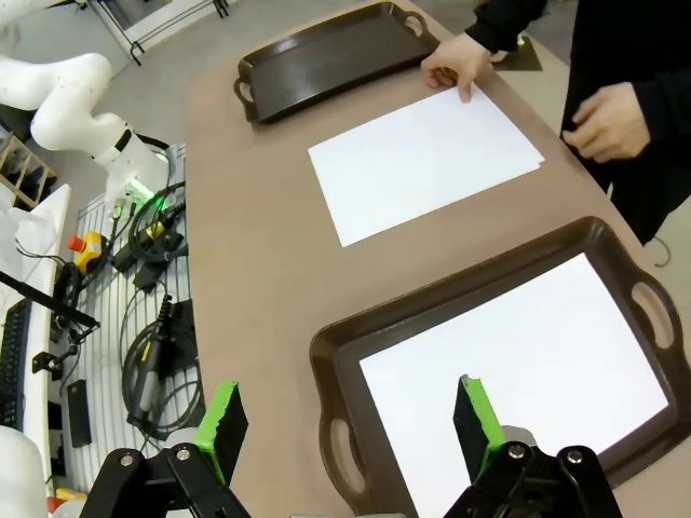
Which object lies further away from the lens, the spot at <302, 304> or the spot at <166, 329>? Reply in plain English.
The spot at <166, 329>.

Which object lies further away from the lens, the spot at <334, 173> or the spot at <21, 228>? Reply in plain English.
The spot at <21, 228>.

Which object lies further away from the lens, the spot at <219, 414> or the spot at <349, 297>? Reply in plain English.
The spot at <349, 297>.

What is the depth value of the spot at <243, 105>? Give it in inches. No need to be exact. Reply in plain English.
Estimated at 28 inches.

